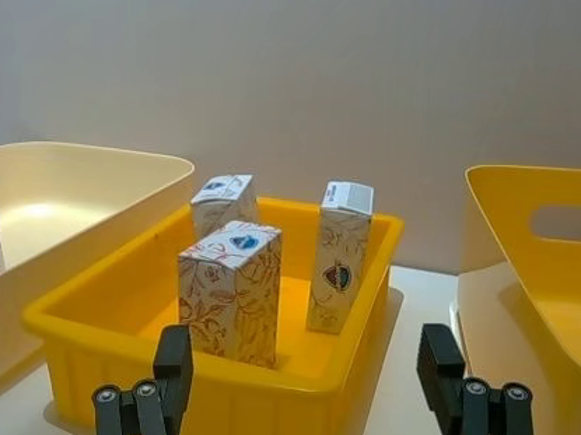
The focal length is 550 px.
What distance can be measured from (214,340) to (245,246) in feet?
0.181

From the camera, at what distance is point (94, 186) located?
616mm

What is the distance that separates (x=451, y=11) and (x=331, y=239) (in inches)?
8.63

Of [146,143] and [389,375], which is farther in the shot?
[146,143]

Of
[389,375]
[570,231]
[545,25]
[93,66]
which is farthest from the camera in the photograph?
[93,66]

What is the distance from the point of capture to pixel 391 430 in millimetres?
326

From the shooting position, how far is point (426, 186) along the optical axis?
19.86 inches

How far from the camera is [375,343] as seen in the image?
41.0cm

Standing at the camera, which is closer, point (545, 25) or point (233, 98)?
point (545, 25)

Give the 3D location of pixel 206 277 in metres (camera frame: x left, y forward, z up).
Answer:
(0.045, 0.292, -0.032)

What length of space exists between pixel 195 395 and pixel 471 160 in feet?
1.074

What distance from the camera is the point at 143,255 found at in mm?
391

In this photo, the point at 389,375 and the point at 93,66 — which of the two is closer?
the point at 389,375

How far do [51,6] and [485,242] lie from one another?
497mm

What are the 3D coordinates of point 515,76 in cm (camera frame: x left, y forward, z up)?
(-18.2, 45.1, 11.4)

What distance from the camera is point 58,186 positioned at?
0.630 m

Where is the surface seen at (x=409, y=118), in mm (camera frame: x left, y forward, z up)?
(-104, 489, 87)

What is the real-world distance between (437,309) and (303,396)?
24.8 cm

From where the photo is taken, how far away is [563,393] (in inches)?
7.90

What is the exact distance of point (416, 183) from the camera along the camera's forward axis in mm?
507

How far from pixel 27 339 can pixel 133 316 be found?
2.81 inches

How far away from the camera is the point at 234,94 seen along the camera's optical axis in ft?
1.760

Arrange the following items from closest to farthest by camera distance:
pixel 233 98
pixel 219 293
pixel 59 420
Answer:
1. pixel 219 293
2. pixel 59 420
3. pixel 233 98
